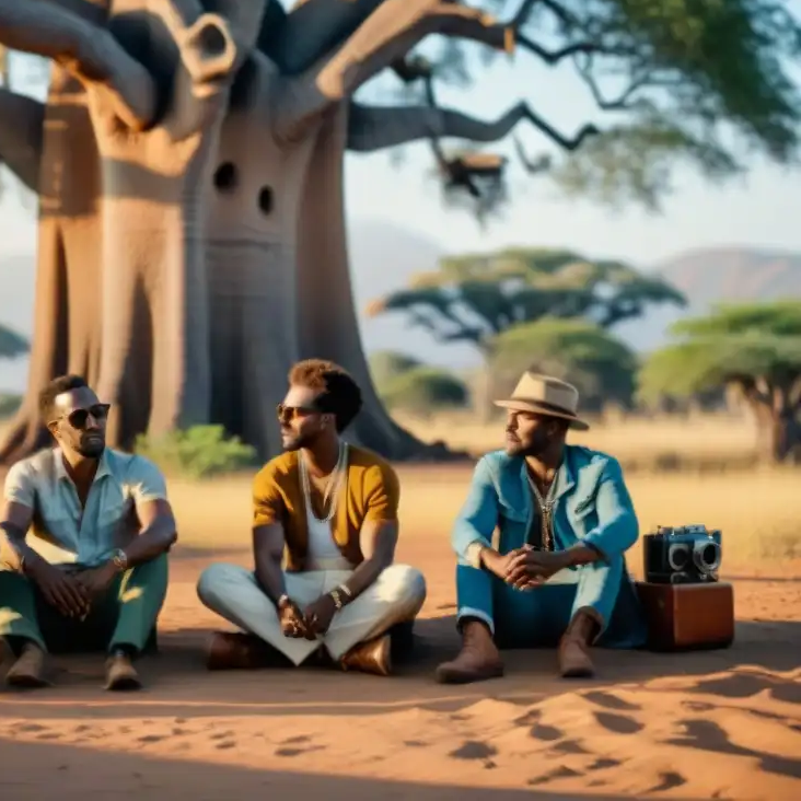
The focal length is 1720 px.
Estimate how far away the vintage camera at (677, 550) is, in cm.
610.9
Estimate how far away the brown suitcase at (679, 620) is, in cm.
607.4
